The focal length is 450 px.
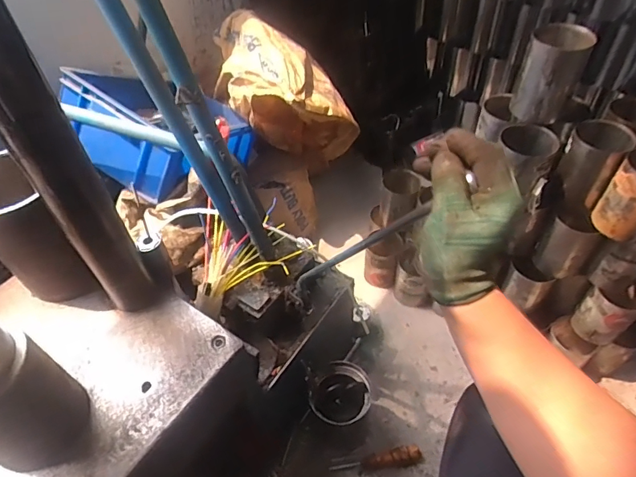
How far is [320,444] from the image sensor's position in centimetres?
91.2

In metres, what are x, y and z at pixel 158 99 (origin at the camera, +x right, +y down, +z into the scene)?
(-0.206, -0.179, 0.577)

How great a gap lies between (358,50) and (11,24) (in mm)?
1146

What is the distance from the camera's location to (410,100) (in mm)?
1596

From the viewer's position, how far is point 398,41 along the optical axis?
1.452 m

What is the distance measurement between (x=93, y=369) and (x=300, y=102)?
0.681m

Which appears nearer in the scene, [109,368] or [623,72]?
[109,368]

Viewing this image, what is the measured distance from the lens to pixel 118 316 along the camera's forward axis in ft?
2.112

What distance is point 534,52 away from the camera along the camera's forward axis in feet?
2.408

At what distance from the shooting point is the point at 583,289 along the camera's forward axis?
0.868m

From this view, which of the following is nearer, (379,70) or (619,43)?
(619,43)

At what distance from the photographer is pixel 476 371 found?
0.411m

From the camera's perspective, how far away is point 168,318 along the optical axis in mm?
632

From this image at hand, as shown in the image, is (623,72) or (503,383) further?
(623,72)

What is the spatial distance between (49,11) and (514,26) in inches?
47.23

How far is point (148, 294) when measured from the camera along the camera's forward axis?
0.648 metres

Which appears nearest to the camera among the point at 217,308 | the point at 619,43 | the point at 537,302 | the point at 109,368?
the point at 109,368

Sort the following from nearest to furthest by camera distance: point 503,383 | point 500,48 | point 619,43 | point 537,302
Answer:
1. point 503,383
2. point 537,302
3. point 619,43
4. point 500,48

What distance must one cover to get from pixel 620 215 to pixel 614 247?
0.084 metres

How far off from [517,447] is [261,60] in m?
0.933

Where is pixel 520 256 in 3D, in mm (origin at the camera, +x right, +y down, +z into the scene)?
(413, 37, 924)

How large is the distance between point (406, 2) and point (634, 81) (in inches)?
27.26

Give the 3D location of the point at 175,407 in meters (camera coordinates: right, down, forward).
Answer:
(-0.175, 0.208, 0.552)
